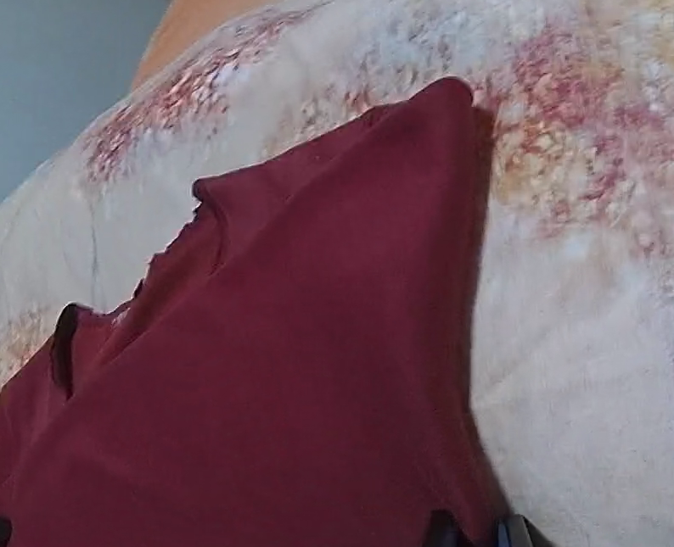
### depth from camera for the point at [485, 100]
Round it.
8 inches or so.

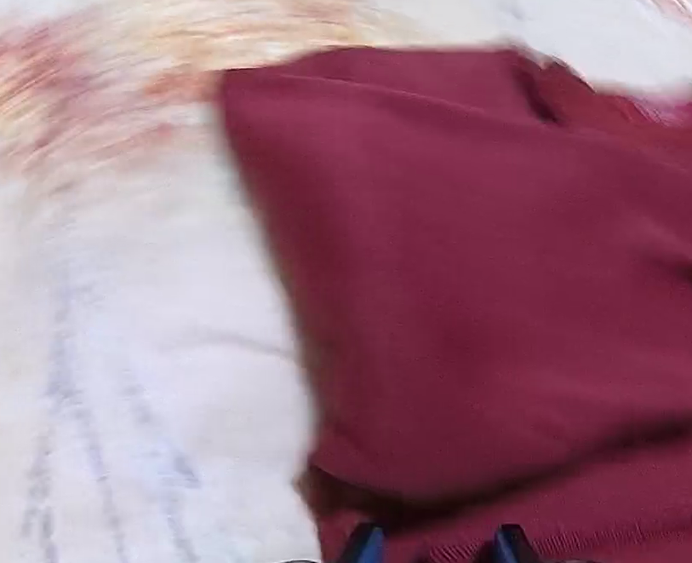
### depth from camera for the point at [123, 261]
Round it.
8 inches or so.

